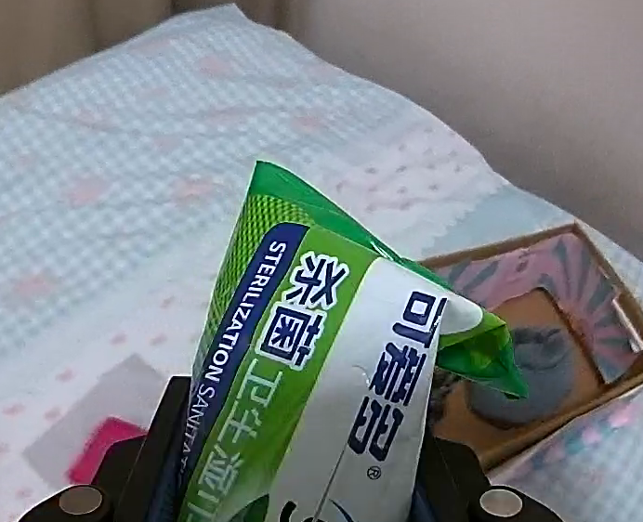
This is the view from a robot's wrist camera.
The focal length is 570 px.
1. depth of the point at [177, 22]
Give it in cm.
82.6 centimetres
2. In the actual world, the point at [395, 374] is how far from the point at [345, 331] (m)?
0.011 metres
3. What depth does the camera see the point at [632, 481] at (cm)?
46.4 centimetres
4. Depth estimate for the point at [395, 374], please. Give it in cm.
9.1 centimetres
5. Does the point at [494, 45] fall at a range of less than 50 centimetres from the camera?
no
